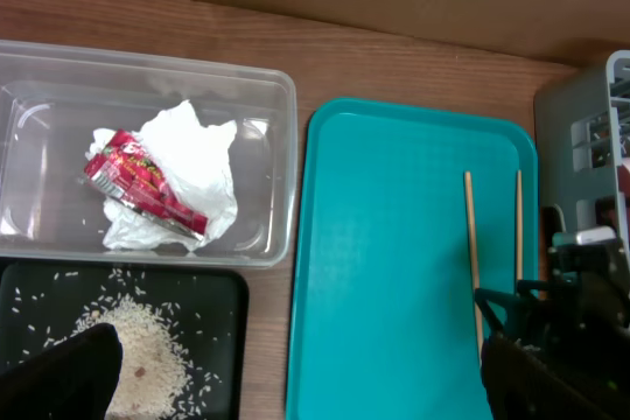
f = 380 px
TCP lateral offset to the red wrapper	Left 181 mm.
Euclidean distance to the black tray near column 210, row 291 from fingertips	348 mm.
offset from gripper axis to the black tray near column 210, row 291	Left 103 mm, down 194 mm.
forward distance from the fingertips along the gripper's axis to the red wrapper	285 mm.
